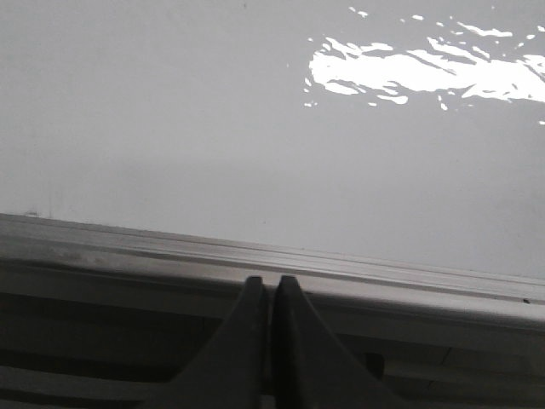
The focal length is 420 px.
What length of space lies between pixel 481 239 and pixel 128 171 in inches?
6.53

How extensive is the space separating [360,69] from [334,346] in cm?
15.7

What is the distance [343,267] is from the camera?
0.189 meters

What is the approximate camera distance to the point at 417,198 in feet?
0.642

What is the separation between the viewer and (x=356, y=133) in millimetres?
201

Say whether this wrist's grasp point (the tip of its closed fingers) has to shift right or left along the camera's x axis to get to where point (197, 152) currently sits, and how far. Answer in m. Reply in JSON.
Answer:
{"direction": "left", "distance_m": 0.036}

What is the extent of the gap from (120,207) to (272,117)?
83 millimetres

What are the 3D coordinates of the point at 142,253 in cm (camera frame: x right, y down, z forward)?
(-5.8, 2.9, 18.8)

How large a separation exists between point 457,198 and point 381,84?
0.065 metres

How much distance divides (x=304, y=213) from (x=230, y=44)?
91 millimetres

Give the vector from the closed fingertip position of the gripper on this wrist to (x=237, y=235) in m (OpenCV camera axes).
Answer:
(-0.016, -0.011, 0.077)

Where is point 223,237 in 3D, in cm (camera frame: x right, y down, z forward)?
(-2.3, 2.3, 19.3)

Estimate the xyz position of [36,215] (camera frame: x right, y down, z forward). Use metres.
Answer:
(-0.108, 0.013, 0.194)

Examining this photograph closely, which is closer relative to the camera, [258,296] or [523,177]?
[258,296]

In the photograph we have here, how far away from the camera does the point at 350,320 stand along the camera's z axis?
0.622 feet

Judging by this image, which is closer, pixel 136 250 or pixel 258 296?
pixel 258 296

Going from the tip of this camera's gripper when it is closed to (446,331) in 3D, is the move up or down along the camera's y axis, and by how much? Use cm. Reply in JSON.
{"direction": "down", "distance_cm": 3.1}

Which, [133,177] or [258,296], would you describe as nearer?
[258,296]

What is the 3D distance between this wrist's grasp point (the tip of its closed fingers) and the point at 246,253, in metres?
0.075

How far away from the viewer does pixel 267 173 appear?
19.8 cm

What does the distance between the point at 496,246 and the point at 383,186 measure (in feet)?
0.186

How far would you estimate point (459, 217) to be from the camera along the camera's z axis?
19.4 cm

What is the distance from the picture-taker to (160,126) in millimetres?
201

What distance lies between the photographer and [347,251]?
192 mm

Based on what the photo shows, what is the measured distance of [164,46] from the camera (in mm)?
207
